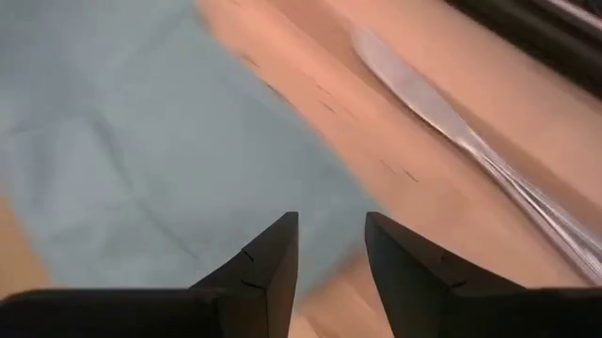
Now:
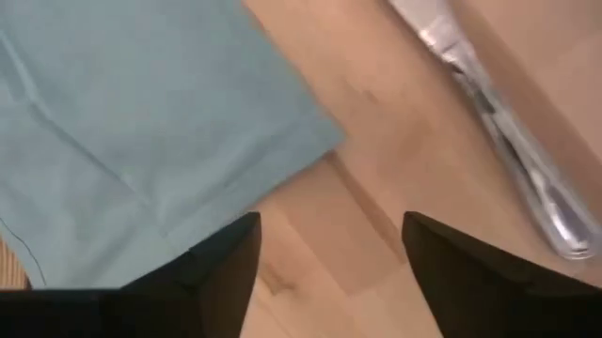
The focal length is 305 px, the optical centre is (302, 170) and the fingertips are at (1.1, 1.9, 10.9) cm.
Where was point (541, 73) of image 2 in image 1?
[533, 148]
